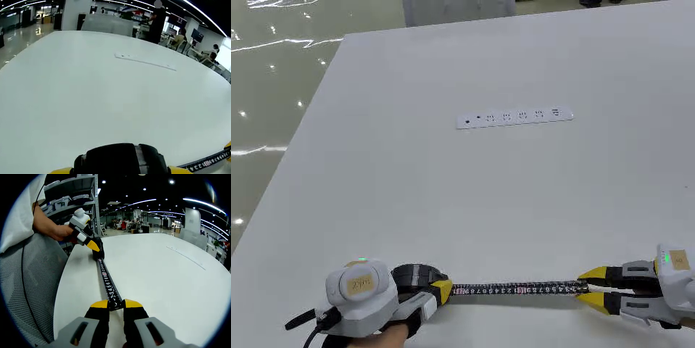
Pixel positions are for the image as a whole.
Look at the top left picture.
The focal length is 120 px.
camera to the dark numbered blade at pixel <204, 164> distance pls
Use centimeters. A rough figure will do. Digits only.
14
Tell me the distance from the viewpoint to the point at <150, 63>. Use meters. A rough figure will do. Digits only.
0.50
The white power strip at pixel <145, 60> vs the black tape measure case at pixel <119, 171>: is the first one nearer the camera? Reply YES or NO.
NO.
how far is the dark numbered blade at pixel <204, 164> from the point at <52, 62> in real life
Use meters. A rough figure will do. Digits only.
0.48
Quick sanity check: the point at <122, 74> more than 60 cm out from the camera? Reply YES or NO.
NO.
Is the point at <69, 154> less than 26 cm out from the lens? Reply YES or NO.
YES.
